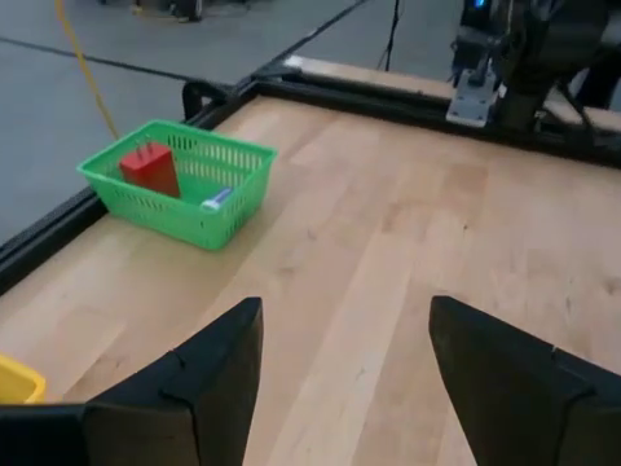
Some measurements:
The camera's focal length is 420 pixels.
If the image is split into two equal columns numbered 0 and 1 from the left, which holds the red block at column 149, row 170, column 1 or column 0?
column 0
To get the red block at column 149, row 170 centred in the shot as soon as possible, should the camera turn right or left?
left
